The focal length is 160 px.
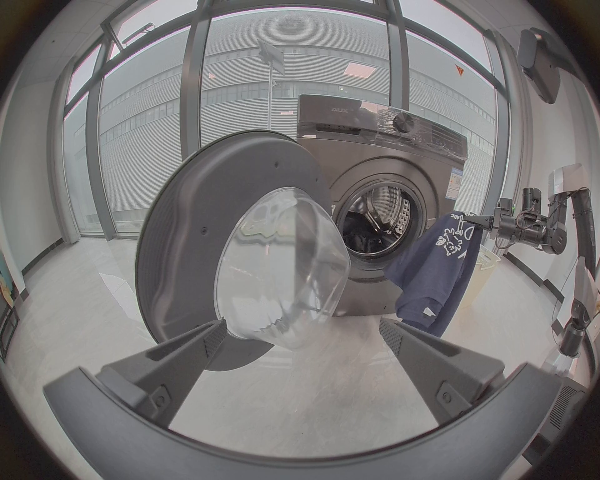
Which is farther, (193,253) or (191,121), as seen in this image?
(191,121)

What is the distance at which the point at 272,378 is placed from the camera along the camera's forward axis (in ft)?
1.518

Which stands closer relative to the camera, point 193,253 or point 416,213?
point 193,253

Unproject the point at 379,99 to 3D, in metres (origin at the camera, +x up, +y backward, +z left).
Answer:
(0.995, -0.852, -0.568)

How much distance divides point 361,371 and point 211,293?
2.076 ft

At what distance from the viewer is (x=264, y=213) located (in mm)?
214

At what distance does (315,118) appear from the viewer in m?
0.354

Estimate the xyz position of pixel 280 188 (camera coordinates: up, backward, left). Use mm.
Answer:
(74, -233, 28)

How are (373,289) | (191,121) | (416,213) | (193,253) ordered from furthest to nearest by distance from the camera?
1. (191,121)
2. (373,289)
3. (416,213)
4. (193,253)

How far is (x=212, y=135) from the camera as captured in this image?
1.009m

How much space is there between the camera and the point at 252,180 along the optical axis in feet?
0.603

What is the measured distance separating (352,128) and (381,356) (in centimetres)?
81.4

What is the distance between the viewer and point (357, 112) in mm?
345

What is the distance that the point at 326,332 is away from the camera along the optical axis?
0.647 meters

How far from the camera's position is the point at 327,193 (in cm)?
38.4

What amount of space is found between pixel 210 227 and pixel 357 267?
0.536 meters

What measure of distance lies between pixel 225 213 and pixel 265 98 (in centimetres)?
123.4
